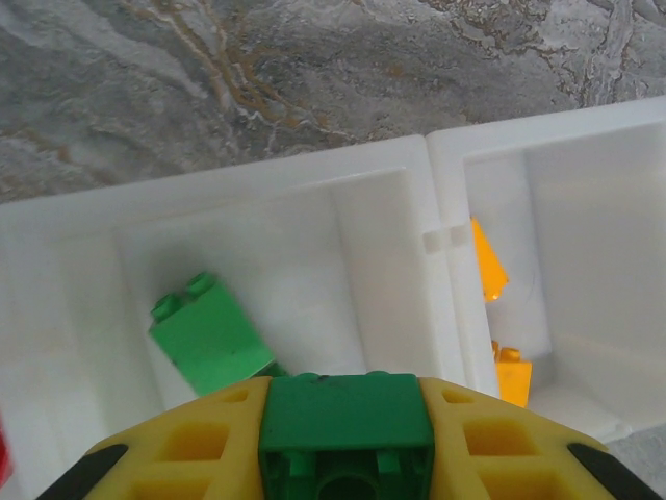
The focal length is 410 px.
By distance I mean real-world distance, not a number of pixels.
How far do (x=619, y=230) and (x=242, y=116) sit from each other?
18.7 cm

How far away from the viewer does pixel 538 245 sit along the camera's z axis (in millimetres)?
243

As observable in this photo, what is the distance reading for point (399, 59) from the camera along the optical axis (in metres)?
0.21

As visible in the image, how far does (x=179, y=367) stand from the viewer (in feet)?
0.50

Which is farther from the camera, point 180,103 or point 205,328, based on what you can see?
point 180,103

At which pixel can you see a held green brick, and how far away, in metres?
[343,411], 0.073 metres

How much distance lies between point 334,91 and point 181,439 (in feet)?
0.58

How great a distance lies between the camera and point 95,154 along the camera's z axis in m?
0.17

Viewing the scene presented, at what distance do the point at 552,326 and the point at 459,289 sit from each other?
0.15m

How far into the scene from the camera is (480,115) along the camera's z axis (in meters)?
0.23

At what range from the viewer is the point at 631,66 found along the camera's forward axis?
260 mm

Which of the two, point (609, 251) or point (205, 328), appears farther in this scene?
point (609, 251)

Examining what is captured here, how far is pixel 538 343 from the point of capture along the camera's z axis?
0.811 ft

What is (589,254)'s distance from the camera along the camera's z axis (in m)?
0.21

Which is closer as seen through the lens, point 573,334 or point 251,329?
point 251,329

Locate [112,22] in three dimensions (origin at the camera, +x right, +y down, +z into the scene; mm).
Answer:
(-95, -96, 170)

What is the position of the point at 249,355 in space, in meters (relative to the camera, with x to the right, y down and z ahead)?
(-0.035, 0.041, 0.160)

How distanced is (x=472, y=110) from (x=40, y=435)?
9.10 inches
